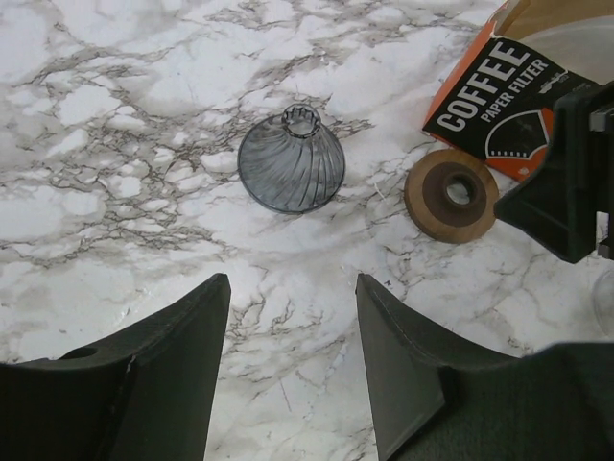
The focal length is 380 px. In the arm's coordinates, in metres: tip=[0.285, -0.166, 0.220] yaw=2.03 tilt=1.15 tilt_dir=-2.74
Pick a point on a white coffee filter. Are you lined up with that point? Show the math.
White coffee filter: at (580, 45)
Where the gripper would land if lowered vertically: (275, 315)
Offset right in the picture ≈ 0.225 m
Offset up in the picture ≈ 0.195 m
Picture right, in the arm's axes = (cos(yaw), sin(yaw)) = (cos(2.03), sin(2.03)) = (-0.443, 0.896)
Picture up, in the arm's axes = (-sin(yaw), cos(yaw)) = (-0.896, -0.443)
Move = offset right × picture right + offset up × picture up = 0.225 × (-0.443, 0.896) + 0.195 × (-0.896, -0.443) = (-0.274, 0.115) m
New position = tip + move = (0.285, -0.166) + (-0.274, 0.115) = (0.011, -0.051) m
Length of the move = √((-0.274)² + 0.115²) = 0.297 m
Lined up (within 0.02 m)? 0.297 ≥ 0.02, so no
